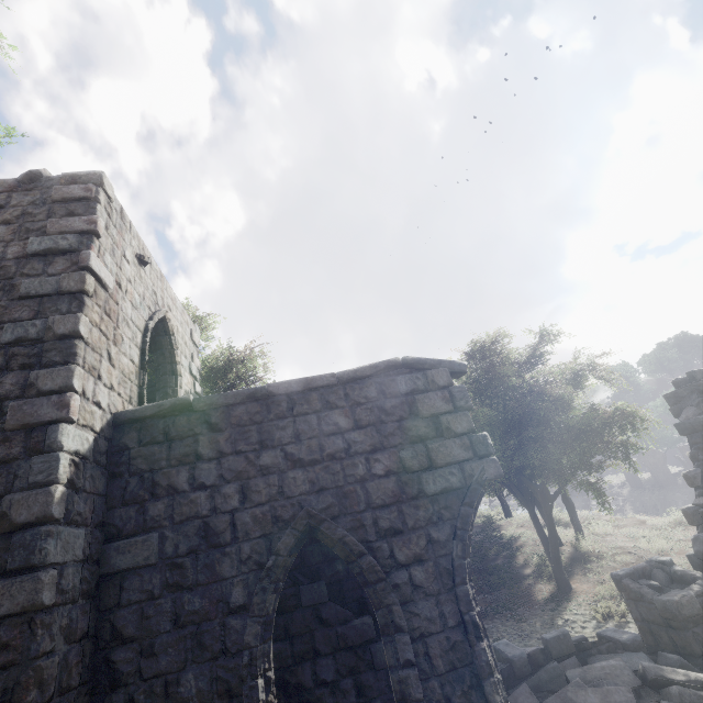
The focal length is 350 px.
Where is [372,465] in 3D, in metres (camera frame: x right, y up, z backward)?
(0.34, -1.83, -5.65)

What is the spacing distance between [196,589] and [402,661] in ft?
9.39

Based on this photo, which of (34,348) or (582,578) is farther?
(582,578)

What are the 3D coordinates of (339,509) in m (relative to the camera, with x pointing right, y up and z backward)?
(-0.17, -2.38, -5.31)

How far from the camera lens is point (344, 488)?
17.9 ft

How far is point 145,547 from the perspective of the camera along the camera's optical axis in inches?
191

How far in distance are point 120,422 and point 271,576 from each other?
11.0ft

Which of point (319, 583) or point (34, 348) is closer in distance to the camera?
point (34, 348)

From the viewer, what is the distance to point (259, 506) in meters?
5.25

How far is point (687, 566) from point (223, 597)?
16846 millimetres

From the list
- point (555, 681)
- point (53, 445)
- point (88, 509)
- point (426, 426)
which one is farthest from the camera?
point (555, 681)

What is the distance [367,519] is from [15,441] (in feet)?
15.5

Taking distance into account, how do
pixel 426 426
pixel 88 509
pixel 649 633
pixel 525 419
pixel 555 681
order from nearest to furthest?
pixel 88 509, pixel 426 426, pixel 555 681, pixel 649 633, pixel 525 419

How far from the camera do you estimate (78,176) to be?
6.62 m

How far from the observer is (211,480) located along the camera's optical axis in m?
5.37

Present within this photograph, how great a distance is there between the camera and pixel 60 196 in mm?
6285

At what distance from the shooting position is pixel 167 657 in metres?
4.39

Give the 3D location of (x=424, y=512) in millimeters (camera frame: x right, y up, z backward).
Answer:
(1118, -2463, -5379)

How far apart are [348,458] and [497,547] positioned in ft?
54.8

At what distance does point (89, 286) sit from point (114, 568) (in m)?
4.15

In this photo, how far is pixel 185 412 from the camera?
5828 millimetres

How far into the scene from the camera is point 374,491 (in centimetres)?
546

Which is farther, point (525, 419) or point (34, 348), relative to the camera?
point (525, 419)
